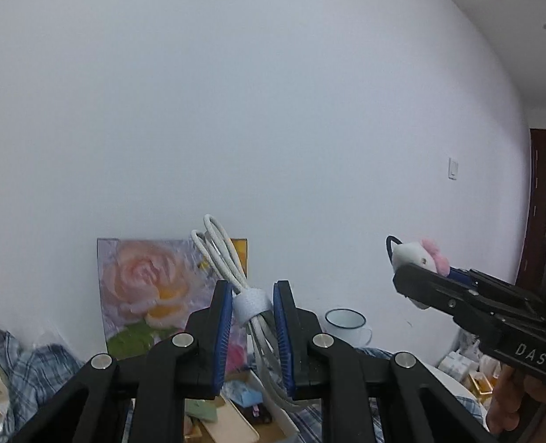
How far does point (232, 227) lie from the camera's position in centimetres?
56.2

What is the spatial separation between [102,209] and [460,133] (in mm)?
1373

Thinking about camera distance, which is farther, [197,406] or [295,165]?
[295,165]

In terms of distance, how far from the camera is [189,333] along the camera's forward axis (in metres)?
0.08

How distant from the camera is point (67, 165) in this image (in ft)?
1.27

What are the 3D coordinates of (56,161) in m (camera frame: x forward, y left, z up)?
(0.375, 0.398, 0.112)

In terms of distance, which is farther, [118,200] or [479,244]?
[479,244]

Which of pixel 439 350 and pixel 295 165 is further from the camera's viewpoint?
pixel 439 350

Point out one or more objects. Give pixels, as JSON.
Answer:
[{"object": "bundled white cable", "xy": [248, 304]}]

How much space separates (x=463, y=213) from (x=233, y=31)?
48.53 inches

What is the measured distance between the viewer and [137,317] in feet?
1.48

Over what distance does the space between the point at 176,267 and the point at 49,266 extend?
0.27 metres

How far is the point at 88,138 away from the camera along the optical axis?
400 mm

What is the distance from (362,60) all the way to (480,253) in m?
1.37

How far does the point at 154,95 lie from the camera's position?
1.461 ft

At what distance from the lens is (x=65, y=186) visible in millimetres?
391

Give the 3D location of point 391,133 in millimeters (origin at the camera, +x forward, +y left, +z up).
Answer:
(756, -372, 269)

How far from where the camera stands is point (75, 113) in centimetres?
37.7
